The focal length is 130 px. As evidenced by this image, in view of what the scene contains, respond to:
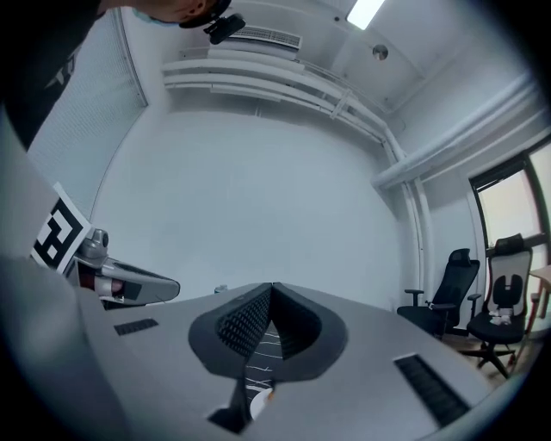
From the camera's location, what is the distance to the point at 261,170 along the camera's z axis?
3.823 feet

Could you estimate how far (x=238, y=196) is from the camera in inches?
41.36

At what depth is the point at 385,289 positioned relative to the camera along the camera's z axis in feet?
3.993

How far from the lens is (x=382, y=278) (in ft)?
4.072

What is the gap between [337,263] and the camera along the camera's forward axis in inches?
44.28

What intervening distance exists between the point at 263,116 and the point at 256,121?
0.480ft

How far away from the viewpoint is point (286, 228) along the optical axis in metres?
1.084

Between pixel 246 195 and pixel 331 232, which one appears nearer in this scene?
pixel 246 195

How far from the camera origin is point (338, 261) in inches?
44.72

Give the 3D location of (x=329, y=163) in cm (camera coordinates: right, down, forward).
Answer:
(65.2, -66.6, 143.0)

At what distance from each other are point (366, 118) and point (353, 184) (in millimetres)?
1133

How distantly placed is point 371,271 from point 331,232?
2.354 ft

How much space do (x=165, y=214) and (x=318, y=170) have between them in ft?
4.979

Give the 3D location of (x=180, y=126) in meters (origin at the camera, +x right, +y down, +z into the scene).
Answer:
(-1.049, -1.025, 1.070)

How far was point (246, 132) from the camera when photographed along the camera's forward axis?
4.085 feet

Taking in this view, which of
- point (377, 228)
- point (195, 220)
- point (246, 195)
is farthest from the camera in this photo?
point (377, 228)

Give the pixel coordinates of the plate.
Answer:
[258,400]

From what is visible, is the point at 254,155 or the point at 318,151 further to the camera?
the point at 318,151
